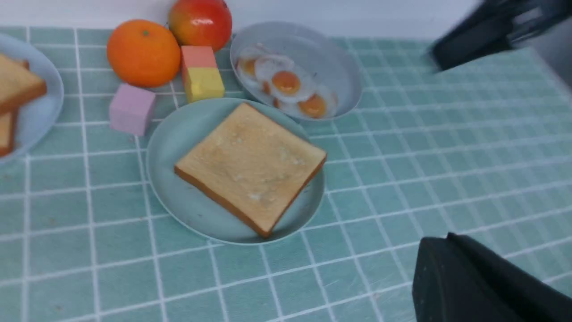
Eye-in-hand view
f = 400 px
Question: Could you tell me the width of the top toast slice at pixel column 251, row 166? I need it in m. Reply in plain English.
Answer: Approximately 0.117 m.

